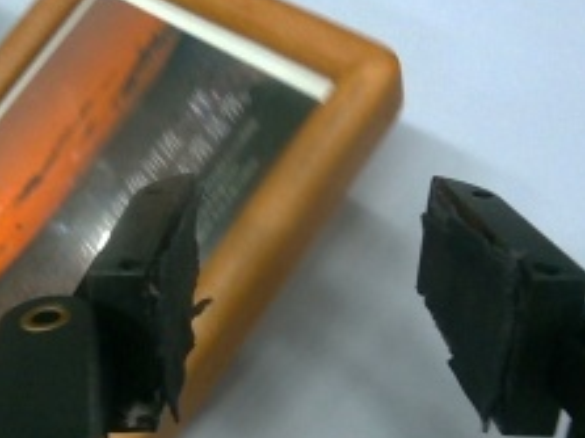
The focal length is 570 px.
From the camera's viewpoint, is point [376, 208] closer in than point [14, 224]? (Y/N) N
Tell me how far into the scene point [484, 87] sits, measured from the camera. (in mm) Around 214 mm.
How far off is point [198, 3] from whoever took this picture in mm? Approximately 163 mm.
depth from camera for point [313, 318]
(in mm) I'd estimate 174 mm.
